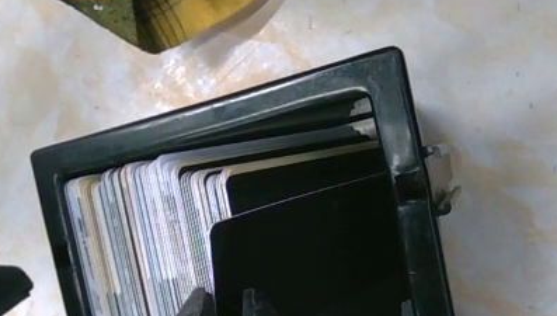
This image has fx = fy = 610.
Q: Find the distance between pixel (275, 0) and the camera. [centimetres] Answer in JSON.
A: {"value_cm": 24.3}
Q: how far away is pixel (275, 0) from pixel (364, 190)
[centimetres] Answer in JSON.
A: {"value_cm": 10.6}
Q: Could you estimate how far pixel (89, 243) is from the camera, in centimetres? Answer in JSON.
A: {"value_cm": 18.6}
